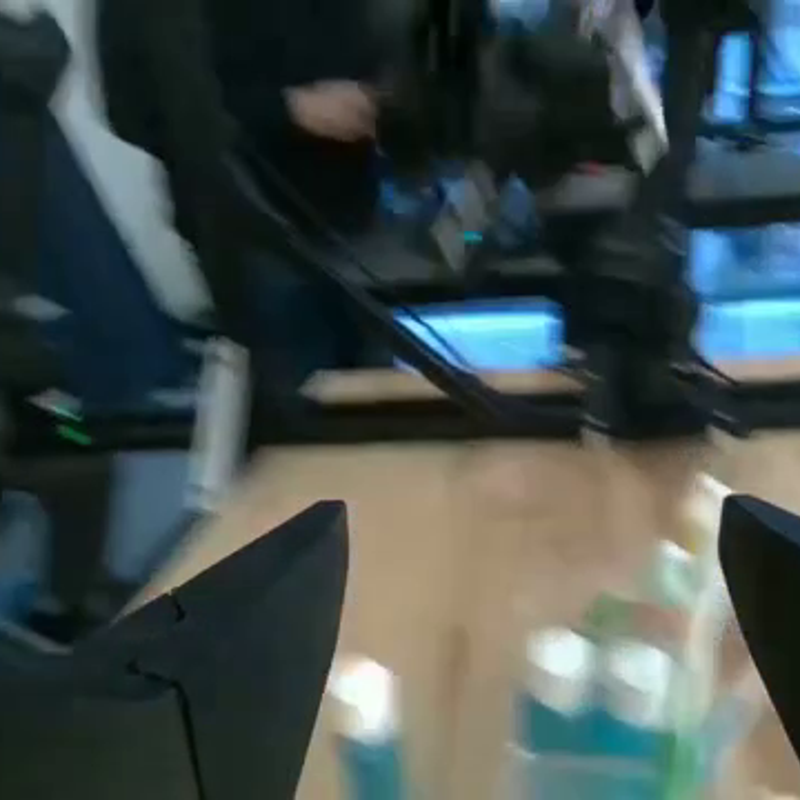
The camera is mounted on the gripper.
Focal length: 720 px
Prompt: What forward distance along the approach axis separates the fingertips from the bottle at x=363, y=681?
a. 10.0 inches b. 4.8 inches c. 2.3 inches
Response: b

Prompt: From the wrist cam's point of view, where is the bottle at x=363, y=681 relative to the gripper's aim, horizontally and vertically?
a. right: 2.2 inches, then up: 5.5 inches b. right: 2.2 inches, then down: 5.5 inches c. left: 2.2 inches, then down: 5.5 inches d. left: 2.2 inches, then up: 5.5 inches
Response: c

